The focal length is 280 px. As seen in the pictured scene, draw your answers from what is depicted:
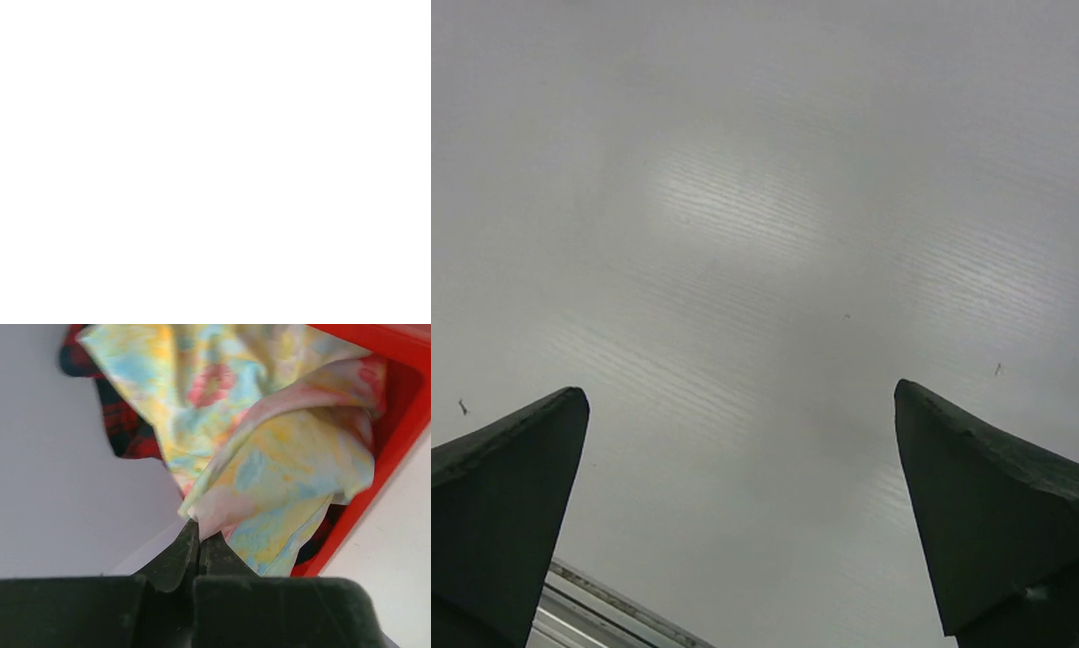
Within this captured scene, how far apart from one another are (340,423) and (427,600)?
0.962 ft

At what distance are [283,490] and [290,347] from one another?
14.6 cm

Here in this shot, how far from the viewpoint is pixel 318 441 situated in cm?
17.7

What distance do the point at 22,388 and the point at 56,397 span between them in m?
0.034

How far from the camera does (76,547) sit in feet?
1.480

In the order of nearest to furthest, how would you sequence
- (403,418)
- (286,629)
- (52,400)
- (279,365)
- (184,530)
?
(286,629), (184,530), (403,418), (279,365), (52,400)

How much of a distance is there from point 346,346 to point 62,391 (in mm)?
283

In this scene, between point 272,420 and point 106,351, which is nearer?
point 272,420

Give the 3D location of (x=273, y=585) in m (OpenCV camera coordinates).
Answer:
(0.007, 0.012, 0.032)

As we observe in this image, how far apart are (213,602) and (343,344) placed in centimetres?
23.3

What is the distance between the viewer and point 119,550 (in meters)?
0.534

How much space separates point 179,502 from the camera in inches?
23.25

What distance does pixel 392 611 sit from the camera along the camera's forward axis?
39.8cm

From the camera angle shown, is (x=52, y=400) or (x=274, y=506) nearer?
(x=274, y=506)

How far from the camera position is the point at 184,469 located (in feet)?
1.103

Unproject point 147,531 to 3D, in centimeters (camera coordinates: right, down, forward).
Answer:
(-13.6, 9.3, 56.9)

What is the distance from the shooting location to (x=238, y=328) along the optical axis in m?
0.246

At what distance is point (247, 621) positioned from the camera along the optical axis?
0.098 ft

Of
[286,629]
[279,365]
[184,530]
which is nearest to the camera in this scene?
[286,629]

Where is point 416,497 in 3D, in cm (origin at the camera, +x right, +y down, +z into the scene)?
(20.6, 1.2, 28.7)

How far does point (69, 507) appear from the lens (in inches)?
15.82

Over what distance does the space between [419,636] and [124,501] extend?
478mm
